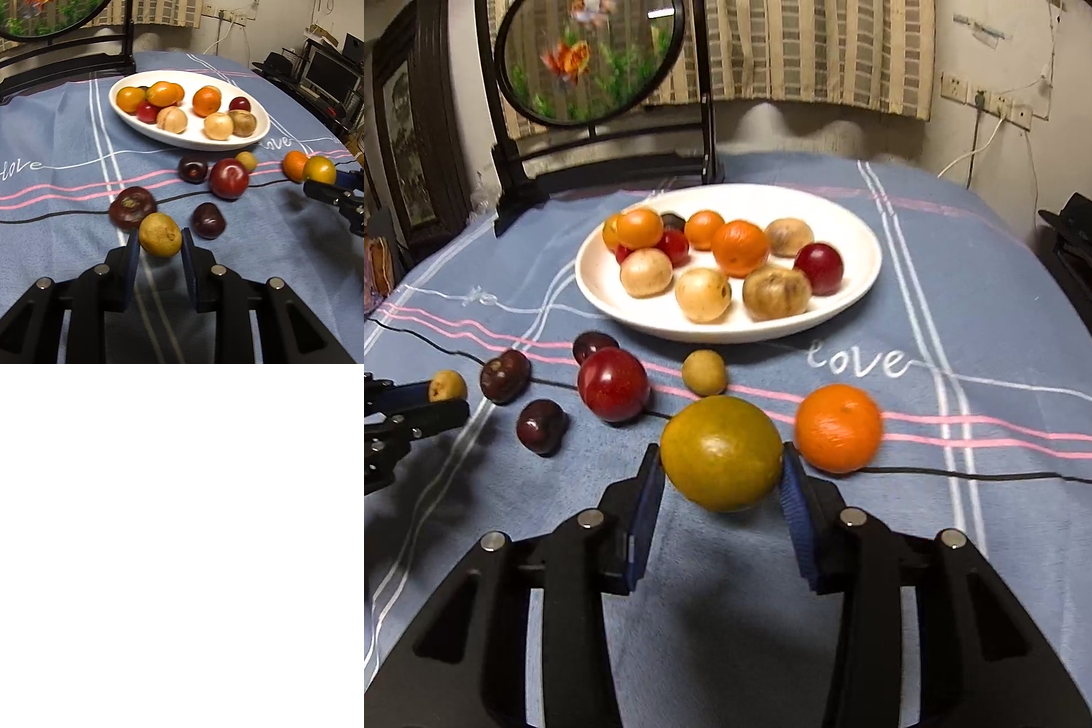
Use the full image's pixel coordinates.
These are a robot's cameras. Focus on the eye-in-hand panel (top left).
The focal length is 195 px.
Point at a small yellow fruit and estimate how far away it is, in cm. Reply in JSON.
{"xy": [160, 239], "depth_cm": 10.6}
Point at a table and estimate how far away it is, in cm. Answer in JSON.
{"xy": [32, 236], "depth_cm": 14.7}
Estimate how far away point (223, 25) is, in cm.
84.7
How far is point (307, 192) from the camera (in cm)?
14.6
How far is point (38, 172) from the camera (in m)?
0.186
